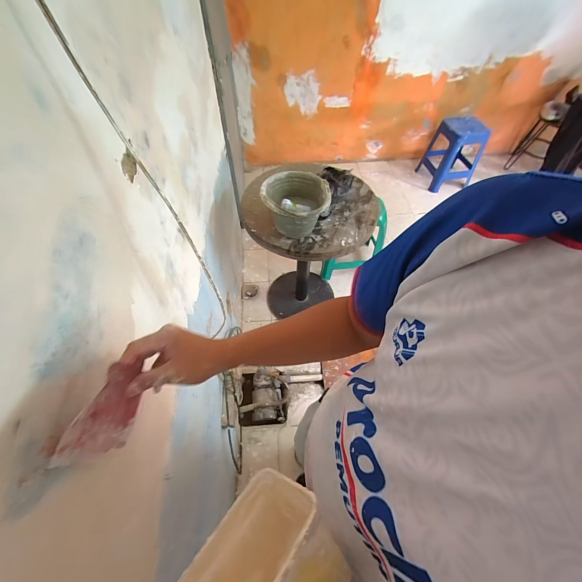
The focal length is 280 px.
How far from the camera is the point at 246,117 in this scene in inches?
99.47

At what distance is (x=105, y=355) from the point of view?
15.51 inches

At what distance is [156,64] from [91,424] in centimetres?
74.7

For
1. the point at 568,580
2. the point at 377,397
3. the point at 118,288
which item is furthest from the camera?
the point at 118,288

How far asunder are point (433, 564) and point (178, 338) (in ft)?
1.068

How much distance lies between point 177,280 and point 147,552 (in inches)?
20.38

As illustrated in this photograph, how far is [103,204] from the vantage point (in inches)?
16.09

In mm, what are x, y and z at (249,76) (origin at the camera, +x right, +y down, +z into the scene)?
(-335, -1751, 2311)

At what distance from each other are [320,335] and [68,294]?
0.337 meters

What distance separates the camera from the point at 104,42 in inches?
16.96

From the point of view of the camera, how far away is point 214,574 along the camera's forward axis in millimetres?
324

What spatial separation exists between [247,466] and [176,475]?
78.6 centimetres

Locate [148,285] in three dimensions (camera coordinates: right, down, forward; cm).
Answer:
(-27.3, -1.1, 54.2)

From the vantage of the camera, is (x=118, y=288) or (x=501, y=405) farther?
(x=118, y=288)

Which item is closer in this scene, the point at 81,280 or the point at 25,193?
the point at 25,193

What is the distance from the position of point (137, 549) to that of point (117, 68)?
0.789 meters

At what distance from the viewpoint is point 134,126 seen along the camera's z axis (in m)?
0.516

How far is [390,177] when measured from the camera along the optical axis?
2593mm

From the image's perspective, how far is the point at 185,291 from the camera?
77.1 centimetres

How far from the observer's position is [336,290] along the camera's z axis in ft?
6.250

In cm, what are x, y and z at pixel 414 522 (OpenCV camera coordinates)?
(10.1, 19.0, 23.2)

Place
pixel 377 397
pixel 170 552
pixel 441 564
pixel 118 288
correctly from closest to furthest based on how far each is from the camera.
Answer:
pixel 441 564
pixel 377 397
pixel 118 288
pixel 170 552

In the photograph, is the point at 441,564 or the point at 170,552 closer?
the point at 441,564
